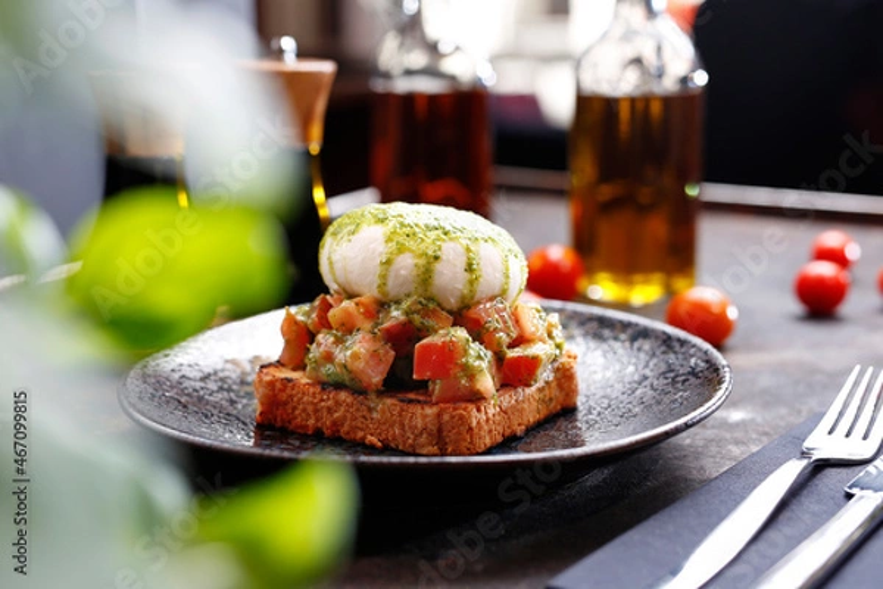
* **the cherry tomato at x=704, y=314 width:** 3 centimeters
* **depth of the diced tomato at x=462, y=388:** 61 centimeters
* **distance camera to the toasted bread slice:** 61 centimeters
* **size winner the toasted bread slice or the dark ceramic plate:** the dark ceramic plate
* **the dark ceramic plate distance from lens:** 65 centimeters
